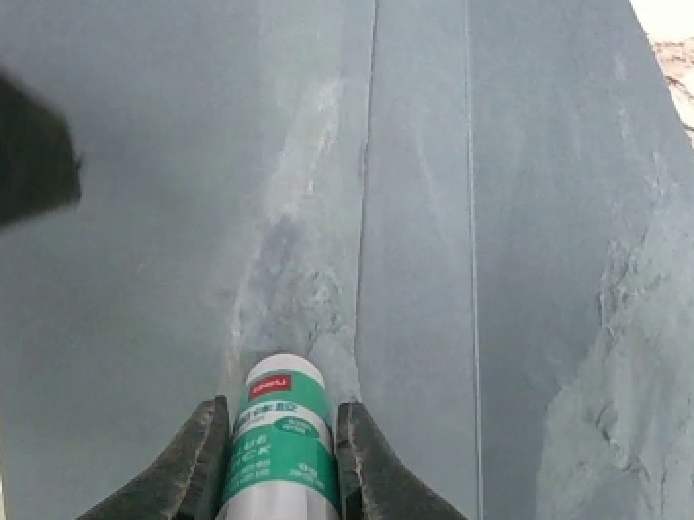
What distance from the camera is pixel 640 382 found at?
0.179m

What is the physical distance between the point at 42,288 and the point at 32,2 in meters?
0.062

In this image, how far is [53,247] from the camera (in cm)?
17.0

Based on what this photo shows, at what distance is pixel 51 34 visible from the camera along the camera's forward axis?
168 millimetres

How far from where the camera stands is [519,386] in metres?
0.177

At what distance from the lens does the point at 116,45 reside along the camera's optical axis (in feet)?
0.553

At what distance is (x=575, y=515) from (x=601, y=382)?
0.032 m

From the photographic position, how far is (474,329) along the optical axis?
6.90 inches

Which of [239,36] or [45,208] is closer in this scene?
[45,208]

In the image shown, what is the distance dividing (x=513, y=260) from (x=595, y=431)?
45mm

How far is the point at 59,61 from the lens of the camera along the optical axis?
16.8 centimetres

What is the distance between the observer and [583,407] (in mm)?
178

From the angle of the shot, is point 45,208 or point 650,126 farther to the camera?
point 650,126

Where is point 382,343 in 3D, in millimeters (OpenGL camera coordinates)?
(8, -19, -174)

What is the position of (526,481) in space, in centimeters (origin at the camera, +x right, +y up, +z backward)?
(4.2, -5.2, -17.8)

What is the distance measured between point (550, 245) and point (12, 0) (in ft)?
0.427

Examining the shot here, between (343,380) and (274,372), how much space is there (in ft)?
0.076

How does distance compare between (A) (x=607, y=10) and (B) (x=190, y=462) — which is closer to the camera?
(B) (x=190, y=462)

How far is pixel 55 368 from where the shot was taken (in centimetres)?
17.1

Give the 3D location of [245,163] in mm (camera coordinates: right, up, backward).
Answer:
(-22, 21, -170)

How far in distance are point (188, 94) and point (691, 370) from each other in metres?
0.131
